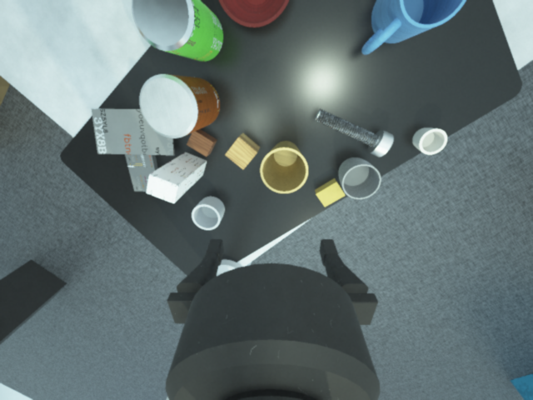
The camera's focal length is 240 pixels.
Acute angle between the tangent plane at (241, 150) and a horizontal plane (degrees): 0
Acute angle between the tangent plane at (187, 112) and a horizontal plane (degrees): 0
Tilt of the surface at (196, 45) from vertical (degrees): 0
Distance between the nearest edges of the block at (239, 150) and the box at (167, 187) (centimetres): 5
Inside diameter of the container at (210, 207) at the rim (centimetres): 5
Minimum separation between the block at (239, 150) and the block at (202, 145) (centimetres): 3
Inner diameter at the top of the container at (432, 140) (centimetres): 3
